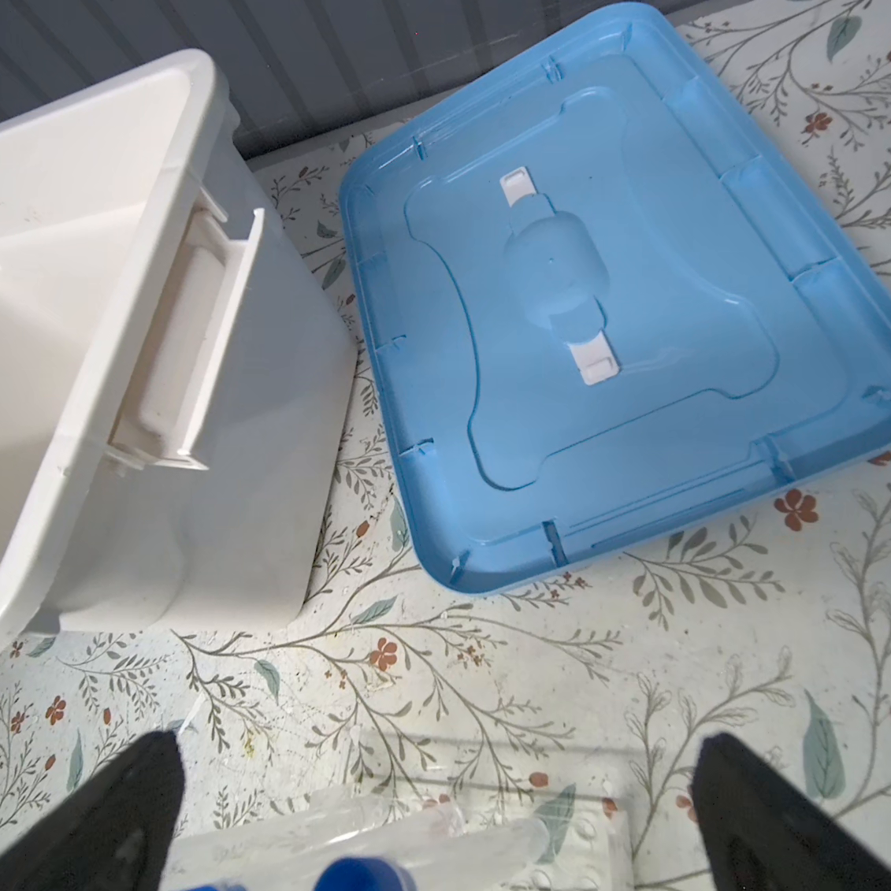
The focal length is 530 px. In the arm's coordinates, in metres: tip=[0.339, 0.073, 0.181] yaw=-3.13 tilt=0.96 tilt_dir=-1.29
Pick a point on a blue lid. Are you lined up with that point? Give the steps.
Blue lid: at (642, 343)
Going straight down, the gripper lands at: (565, 740)
Offset right in the image: about 0.061 m
Offset up in the image: about 0.178 m
Image right, in the arm's axes = (cos(yaw), sin(yaw)) = (cos(-3.13), sin(-3.13)) = (-1.000, -0.012)
Image up, in the arm's axes = (-sin(yaw), cos(yaw)) = (0.012, -1.000)
Move = offset right * image right + offset up * image up = 0.061 * (-1.000, -0.012) + 0.178 * (0.012, -1.000) = (-0.059, -0.179) m
Goal = tip + move = (0.339, 0.073) + (-0.059, -0.179) = (0.280, -0.106) m
Distance to move = sqrt((-0.059)^2 + (-0.179)^2) = 0.188 m
Lined up (within 0.02 m)? 0.188 >= 0.02, so no
